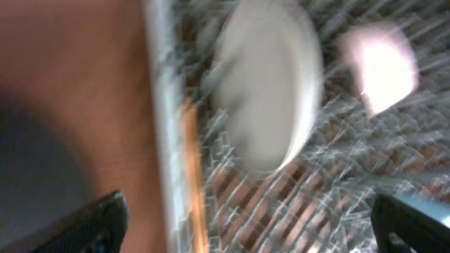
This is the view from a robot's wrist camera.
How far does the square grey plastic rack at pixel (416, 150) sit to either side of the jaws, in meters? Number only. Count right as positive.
+0.262

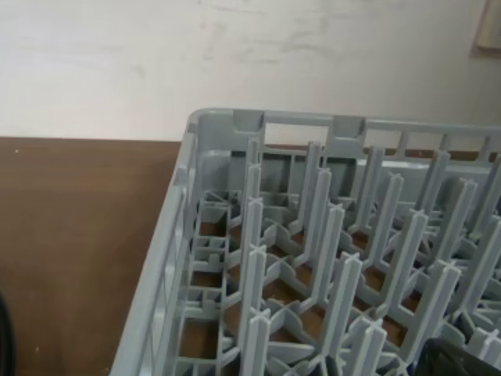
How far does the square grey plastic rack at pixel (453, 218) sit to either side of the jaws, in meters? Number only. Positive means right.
+0.223

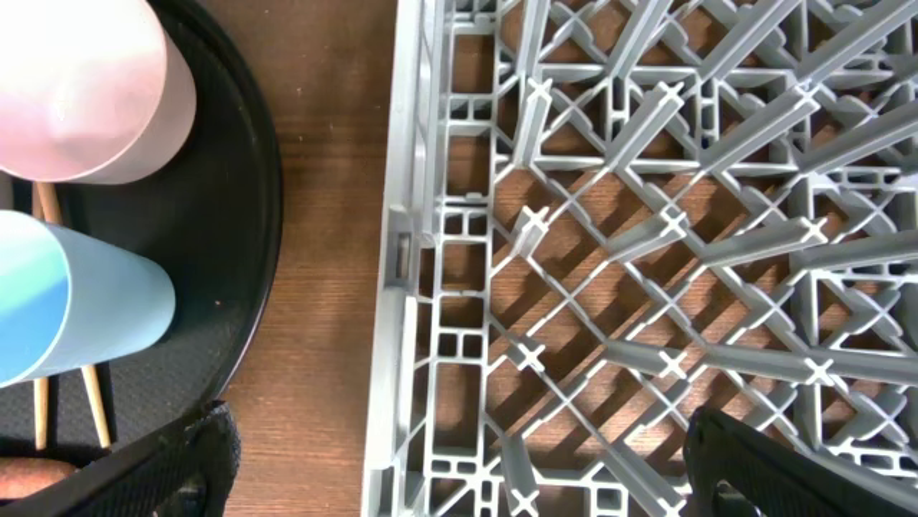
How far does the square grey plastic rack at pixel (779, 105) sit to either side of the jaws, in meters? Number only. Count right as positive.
+0.136

